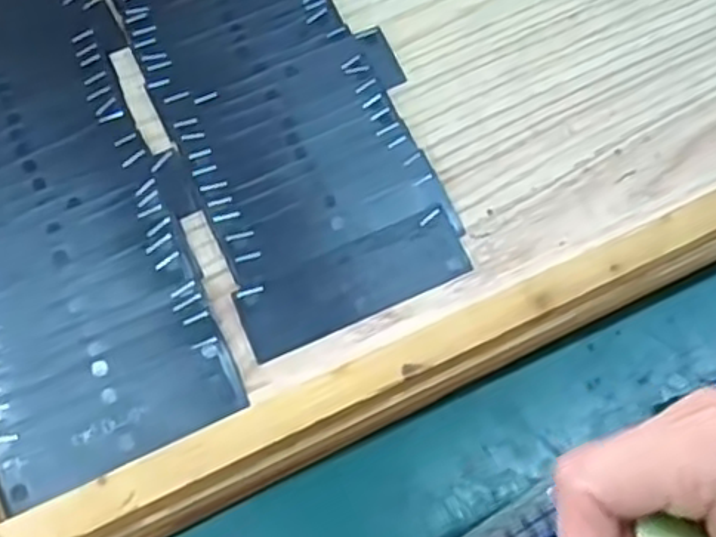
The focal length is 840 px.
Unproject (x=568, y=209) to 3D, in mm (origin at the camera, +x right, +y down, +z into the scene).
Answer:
(88, -26, 352)

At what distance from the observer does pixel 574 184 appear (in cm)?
35.7

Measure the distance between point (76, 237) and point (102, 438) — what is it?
0.262 feet

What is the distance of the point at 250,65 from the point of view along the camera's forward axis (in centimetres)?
36.5

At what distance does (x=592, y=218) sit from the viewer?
351 millimetres

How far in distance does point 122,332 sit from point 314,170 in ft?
0.33

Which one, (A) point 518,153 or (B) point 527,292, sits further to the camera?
(A) point 518,153

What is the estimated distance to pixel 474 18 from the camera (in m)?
0.38

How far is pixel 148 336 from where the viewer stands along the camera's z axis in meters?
0.32

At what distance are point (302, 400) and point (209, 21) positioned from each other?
17.9cm

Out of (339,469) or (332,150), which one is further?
(339,469)

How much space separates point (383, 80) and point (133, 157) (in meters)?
0.11

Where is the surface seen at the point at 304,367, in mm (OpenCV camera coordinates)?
(-21, 37, 328)

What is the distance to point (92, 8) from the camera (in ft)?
1.24

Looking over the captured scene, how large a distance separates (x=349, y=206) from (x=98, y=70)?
13.1cm

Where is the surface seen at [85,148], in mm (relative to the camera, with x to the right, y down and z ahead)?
(-116, -52, 351)

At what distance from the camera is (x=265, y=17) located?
1.221 feet

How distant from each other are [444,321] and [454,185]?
0.229 ft

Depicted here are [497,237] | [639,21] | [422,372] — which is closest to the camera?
[422,372]

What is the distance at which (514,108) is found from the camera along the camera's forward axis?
36.9 cm

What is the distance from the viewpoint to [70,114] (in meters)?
0.36

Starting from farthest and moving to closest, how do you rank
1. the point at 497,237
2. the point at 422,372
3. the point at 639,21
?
1. the point at 639,21
2. the point at 497,237
3. the point at 422,372

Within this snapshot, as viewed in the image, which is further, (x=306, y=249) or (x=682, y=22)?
(x=682, y=22)
